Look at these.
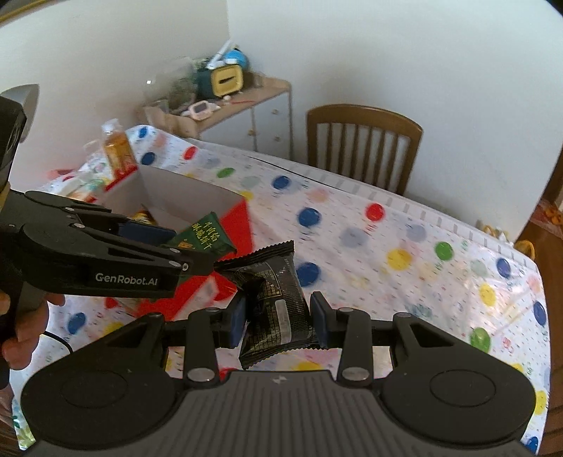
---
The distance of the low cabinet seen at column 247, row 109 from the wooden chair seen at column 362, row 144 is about 18.9 inches.
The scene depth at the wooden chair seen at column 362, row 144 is 38.8 inches.
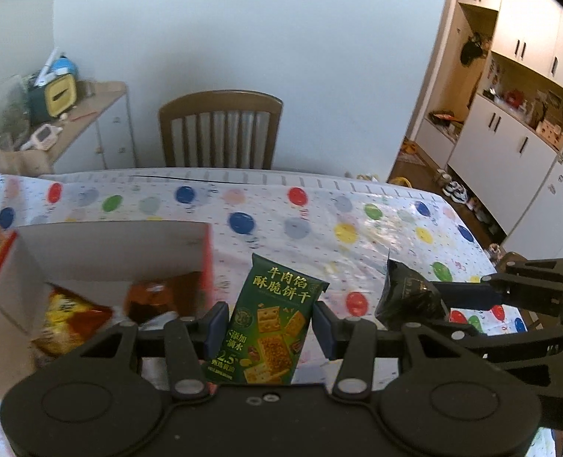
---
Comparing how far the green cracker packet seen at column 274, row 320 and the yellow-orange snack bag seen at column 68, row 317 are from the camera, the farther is the yellow-orange snack bag.
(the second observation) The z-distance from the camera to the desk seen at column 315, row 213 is 19.6 inches.
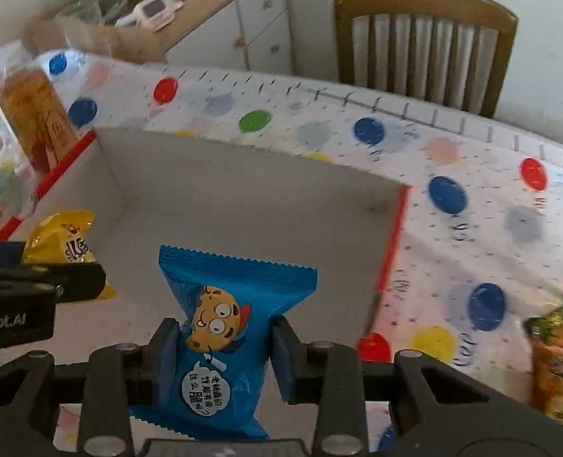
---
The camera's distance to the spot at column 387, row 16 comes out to 32.9 inches.
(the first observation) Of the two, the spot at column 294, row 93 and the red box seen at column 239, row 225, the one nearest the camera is the red box seen at column 239, row 225.
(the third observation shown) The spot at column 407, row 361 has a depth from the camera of 3.4 inches.
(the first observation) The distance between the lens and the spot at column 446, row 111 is 31.6 inches.
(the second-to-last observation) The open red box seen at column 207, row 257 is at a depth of 10.2 inches.
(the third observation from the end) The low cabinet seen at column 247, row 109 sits 36.2 inches from the camera.
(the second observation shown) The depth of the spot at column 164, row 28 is 30.2 inches.
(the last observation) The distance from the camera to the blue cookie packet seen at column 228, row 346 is 5.0 inches.
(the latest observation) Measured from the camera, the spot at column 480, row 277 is 13.1 inches away.
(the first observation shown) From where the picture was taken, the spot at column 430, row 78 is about 29.7 inches away.
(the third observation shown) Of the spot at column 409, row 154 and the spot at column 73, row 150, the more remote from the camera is the spot at column 409, row 154.
